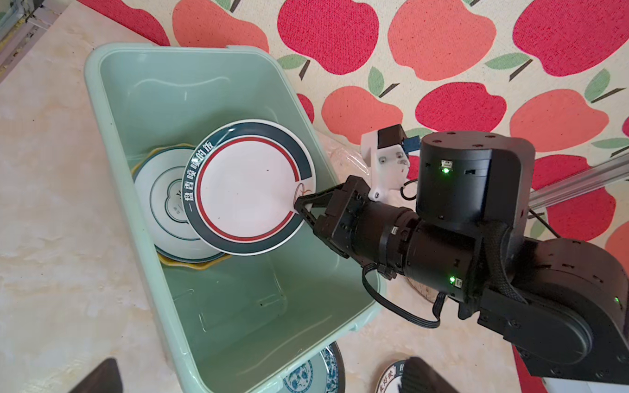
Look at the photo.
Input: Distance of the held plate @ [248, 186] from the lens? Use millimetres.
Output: 419 millimetres.
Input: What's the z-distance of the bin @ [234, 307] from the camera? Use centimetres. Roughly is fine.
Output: 46 centimetres.
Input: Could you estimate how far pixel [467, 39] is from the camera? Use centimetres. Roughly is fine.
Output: 60 centimetres.
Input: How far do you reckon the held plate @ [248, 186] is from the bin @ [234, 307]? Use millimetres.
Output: 177 millimetres.
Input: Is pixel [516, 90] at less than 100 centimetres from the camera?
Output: Yes.
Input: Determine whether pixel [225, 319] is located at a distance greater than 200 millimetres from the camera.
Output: Yes.
